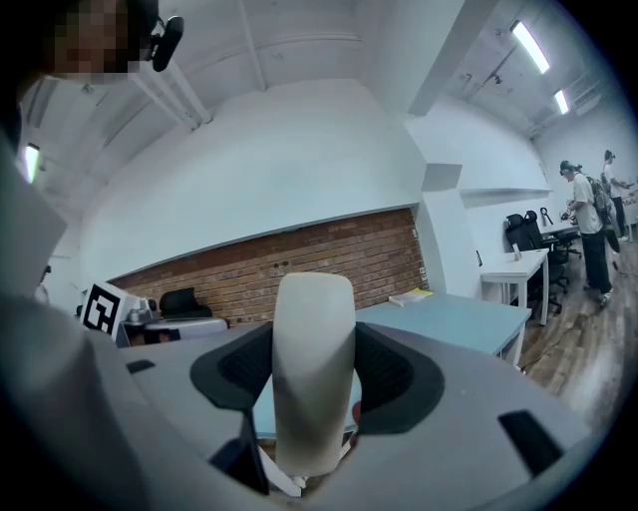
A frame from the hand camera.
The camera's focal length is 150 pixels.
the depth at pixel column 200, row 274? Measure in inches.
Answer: 41.9
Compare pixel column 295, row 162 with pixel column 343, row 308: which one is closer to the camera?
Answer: pixel column 343, row 308
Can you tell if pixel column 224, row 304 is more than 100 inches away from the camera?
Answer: No.
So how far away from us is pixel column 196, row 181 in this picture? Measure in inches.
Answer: 39.4
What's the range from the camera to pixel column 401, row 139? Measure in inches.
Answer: 36.3
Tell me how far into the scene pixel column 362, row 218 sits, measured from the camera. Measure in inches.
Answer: 43.7
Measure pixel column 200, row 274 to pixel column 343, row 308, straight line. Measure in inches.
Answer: 55.0
